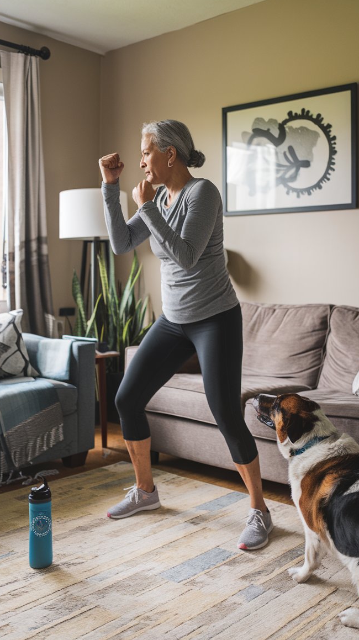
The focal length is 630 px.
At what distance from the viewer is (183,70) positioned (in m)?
4.16

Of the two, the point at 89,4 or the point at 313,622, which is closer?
the point at 313,622

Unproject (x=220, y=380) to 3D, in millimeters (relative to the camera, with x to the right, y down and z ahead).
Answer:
(141, 209, 2213)

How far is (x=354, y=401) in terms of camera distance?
2643mm

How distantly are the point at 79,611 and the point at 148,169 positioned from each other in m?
1.47

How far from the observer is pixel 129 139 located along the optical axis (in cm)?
453

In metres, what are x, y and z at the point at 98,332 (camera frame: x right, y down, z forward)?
(-0.53, 0.08, 4.20)

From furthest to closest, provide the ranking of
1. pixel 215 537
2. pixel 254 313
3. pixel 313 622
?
pixel 254 313 > pixel 215 537 > pixel 313 622

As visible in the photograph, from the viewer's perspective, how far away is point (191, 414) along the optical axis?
3022 mm

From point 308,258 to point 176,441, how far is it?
1.32 meters

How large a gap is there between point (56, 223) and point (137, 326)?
93 cm

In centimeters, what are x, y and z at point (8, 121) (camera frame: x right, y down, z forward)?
(-108, -126, 398)

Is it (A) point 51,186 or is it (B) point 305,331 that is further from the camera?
(A) point 51,186

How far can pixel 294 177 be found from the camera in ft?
11.9

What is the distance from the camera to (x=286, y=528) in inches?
95.1

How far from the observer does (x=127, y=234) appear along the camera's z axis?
95.6 inches

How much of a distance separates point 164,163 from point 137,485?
1.28 meters

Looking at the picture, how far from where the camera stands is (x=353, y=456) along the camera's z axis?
1841mm

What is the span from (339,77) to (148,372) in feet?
6.90

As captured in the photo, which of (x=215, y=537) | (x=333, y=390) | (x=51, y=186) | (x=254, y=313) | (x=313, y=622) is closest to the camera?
(x=313, y=622)

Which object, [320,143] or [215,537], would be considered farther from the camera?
[320,143]

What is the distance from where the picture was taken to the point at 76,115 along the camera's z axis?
4.51 meters

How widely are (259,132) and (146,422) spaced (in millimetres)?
2059
